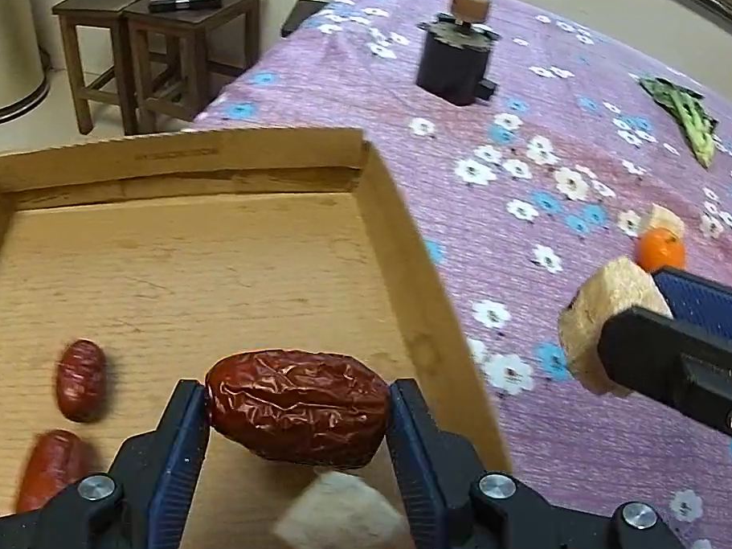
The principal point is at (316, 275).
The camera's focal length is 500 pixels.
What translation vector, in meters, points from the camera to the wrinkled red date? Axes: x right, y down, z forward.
0.001, 0.031, 0.105

